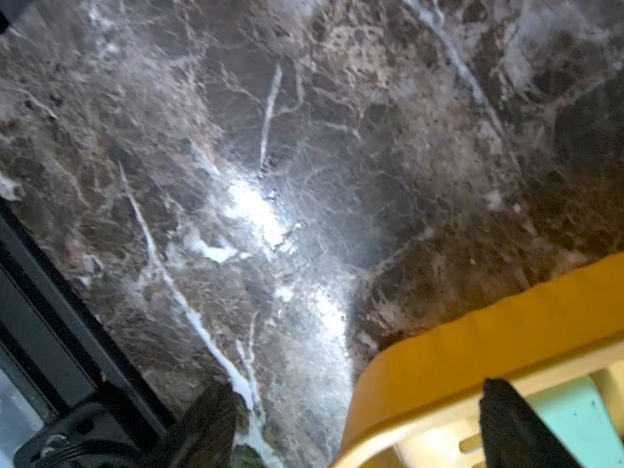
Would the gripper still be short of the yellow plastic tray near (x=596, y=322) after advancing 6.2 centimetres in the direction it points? Nope
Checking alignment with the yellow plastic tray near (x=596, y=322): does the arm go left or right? Right
